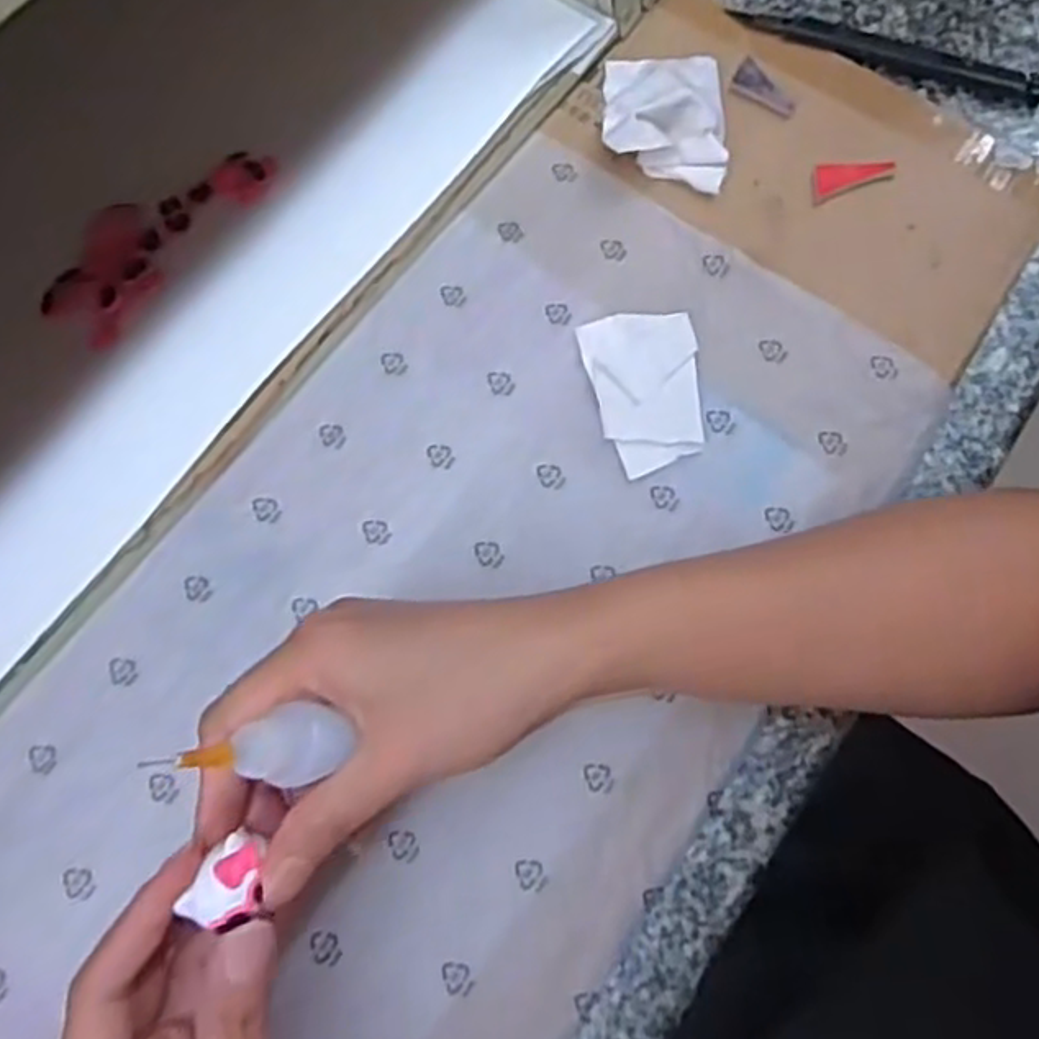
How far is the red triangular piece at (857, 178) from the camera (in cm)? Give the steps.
Opposite edges: (812, 194), (895, 163)
Physical span ≈ 3.9 cm
Span in pixels = √((895 − 812)² + (194 − 163)²) = 89 px
Focal length ≈ 990 px
Distance = focal length × physical span / span in pixels = 990 × 3.9 / 89 = 43.4 cm
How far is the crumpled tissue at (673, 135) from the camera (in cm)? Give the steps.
Opposite edges: (703, 56), (704, 195)
Physical span ≈ 6.2 cm
Span in pixels = √((704 − 703)² + (195 − 56)²) = 139 px
Distance = focal length × physical span / span in pixels = 990 × 6.2 / 139 = 44.2 cm
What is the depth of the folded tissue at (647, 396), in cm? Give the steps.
Opposite edges: (617, 313), (663, 468)
Physical span ≈ 6.6 cm
Span in pixels = √((663 − 617)² + (468 − 313)²) = 162 px
Distance = focal length × physical span / span in pixels = 990 × 6.6 / 162 = 40.3 cm
